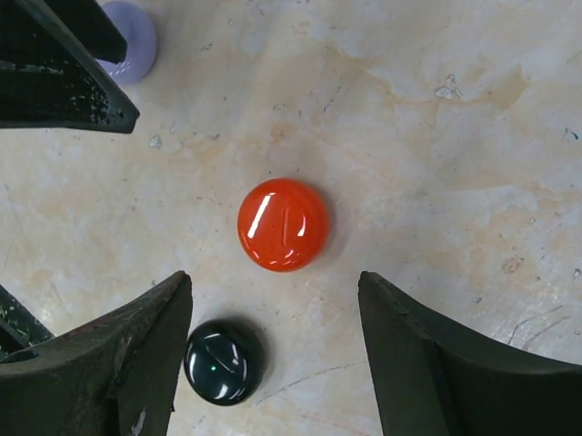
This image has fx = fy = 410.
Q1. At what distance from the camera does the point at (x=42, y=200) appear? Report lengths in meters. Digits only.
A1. 0.291

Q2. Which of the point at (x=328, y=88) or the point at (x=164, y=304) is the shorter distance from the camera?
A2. point at (x=164, y=304)

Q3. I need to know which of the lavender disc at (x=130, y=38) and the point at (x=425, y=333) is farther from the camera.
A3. lavender disc at (x=130, y=38)

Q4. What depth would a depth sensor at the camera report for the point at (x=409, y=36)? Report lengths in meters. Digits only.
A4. 0.200

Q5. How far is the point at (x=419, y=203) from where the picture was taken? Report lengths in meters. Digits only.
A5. 0.200

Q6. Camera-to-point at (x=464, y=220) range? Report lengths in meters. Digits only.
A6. 0.193

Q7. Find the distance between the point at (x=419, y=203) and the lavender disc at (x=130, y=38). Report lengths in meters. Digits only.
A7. 0.190

